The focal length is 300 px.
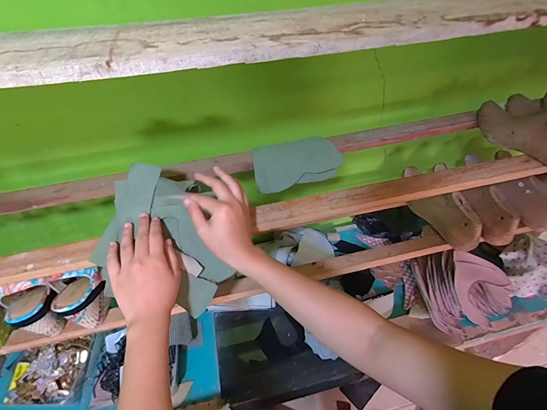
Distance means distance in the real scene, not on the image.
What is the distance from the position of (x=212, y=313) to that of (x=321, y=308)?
0.538 metres

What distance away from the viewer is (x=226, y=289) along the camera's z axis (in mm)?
603

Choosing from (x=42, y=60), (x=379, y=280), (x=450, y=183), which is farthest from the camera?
(x=379, y=280)

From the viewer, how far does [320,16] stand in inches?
14.83

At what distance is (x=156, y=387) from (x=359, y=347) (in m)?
0.229

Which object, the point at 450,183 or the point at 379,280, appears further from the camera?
the point at 379,280

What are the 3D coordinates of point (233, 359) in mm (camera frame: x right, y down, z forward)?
(-99, 384, 744)

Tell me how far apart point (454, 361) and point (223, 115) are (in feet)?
2.030

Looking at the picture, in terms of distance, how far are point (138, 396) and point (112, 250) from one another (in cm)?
18.5

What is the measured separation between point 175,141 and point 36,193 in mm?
293

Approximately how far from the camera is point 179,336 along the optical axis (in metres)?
0.721

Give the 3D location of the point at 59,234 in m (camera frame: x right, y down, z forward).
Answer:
(-0.571, 0.079, 0.800)

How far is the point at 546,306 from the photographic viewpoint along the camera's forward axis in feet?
2.807

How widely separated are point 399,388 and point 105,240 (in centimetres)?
41.7

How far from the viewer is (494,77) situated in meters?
0.792

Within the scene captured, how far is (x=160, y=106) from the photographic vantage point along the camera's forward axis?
657 mm

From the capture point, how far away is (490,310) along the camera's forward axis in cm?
81.3

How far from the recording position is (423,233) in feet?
3.118

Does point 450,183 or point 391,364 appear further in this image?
point 450,183

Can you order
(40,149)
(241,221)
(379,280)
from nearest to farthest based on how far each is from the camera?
(241,221) → (40,149) → (379,280)

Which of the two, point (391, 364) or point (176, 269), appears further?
point (176, 269)

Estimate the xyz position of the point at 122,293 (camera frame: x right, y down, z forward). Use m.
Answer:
(-0.187, 0.110, 0.372)

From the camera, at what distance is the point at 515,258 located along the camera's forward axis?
0.814 meters
